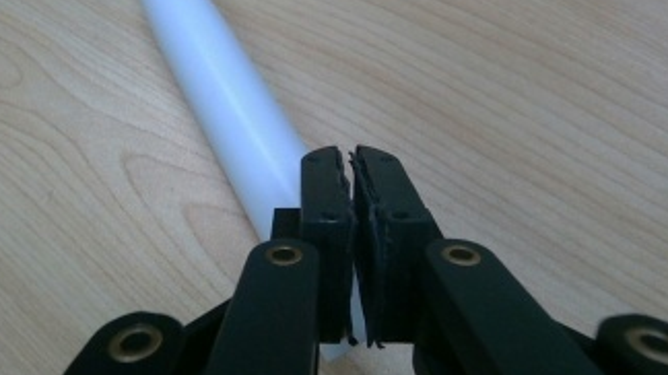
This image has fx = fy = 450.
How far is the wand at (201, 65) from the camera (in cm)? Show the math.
Actual span: about 2.4 cm
Edge pixels: (176, 79), (240, 45)
Apparent span = sqrt((240 - 176)^2 + (79 - 45)^2) = 72 px
Depth = focal length * actual span / apparent span = 450 * 2.4 / 72 = 15.0 cm
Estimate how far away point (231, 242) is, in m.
0.139
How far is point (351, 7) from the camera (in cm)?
17.6
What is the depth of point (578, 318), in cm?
12.9
